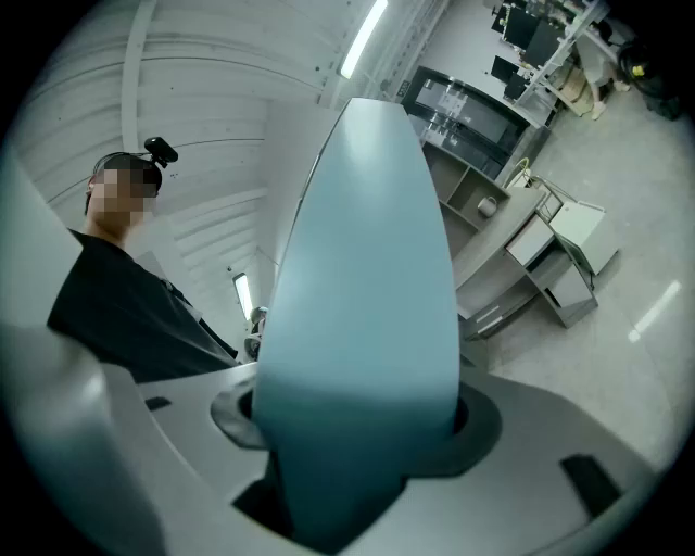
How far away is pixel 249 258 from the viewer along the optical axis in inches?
96.59

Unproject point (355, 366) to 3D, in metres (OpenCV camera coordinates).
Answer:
(0.002, 0.035, 0.060)

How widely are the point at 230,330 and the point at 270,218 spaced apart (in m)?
2.677

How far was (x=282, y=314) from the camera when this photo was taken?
0.211 ft

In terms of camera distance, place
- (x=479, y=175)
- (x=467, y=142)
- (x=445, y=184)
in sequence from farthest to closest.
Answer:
(x=467, y=142) > (x=445, y=184) > (x=479, y=175)

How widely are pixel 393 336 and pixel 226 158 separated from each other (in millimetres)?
2088

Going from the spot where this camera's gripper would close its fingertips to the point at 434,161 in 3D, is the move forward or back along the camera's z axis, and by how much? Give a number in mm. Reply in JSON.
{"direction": "forward", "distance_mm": 728}

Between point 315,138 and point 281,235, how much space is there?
121.6 centimetres

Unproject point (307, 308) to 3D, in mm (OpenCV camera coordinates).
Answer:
(-18, 13, 66)

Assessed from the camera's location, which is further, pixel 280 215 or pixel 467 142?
pixel 467 142

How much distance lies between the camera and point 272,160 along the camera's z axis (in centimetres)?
146.3

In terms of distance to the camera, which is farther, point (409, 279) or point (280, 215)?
point (280, 215)

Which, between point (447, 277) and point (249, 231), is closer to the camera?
point (447, 277)

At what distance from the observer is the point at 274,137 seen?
1305 mm

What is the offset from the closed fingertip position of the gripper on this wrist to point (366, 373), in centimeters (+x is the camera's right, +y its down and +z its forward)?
(1.3, -1.6, -4.7)

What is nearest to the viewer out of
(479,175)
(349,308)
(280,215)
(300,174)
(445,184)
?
(349,308)

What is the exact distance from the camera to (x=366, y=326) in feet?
0.213

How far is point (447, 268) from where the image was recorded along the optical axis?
0.077m

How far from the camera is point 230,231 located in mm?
1850

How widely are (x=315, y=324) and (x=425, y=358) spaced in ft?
0.158

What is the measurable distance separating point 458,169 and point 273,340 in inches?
47.76

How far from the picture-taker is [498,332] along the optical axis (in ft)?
4.027

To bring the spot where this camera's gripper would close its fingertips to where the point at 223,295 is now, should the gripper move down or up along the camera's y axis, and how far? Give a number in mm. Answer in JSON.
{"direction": "down", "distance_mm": 247}

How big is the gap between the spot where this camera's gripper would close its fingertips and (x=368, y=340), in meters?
0.053

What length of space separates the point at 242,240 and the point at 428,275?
2676 millimetres

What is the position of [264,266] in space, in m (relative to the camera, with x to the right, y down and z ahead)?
(-1.491, -0.195, 2.629)

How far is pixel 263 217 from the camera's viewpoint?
2011mm
